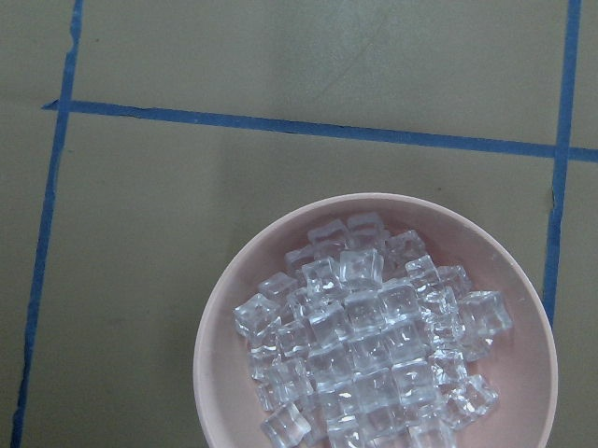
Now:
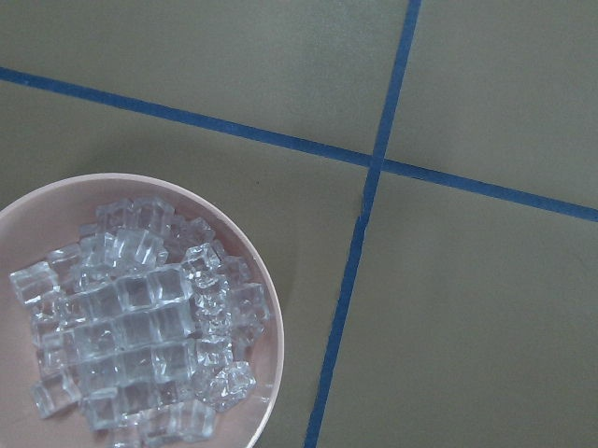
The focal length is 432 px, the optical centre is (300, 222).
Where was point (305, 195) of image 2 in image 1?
[491, 196]
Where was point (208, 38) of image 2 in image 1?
[369, 52]
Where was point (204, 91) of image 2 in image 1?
[372, 104]
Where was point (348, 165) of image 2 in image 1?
[533, 159]
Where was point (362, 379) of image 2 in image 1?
[580, 381]
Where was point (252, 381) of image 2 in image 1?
[494, 395]
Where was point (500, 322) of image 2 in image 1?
out of view
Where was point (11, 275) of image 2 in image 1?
[234, 312]
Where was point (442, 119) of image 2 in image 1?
out of view
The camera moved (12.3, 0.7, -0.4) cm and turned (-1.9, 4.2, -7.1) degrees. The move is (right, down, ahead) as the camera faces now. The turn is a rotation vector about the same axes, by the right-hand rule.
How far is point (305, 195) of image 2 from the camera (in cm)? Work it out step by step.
Match in image 1: (491, 196)
Lens distortion: small
With the camera's turn undone = (491, 196) rotated by (1.9, -4.2, 7.1) degrees = (457, 204)
Shift in x = 457 - 305 = 152 px
Pixels from centre = 457 - 300 = 157 px
Depth = (focal length * move right - pixels from centre * move ahead) / shift = (432 * 12.3 - 157 * (-0.4)) / 152 = (5313.6 - (-62.8)) / 152 = 5376.4 / 152 = 35.4 cm
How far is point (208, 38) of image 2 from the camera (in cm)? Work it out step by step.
Match in image 1: (369, 52)
Lens distortion: small
With the camera's turn undone = (369, 52) rotated by (1.9, -4.2, 7.1) degrees = (359, 45)
Shift in x = 359 - 208 = 151 px
Pixels from centre = 359 - 300 = 59 px
Depth = (focal length * move right - pixels from centre * move ahead) / shift = (432 * 12.3 - 59 * (-0.4)) / 151 = (5313.6 - (-23.6)) / 151 = 5337.2 / 151 = 35.3 cm
